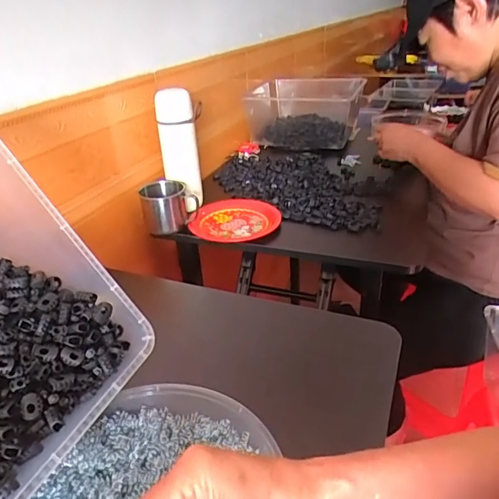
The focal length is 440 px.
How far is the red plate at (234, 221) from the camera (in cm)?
82.3
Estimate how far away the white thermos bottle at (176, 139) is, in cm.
81.4
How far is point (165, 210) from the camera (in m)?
0.78
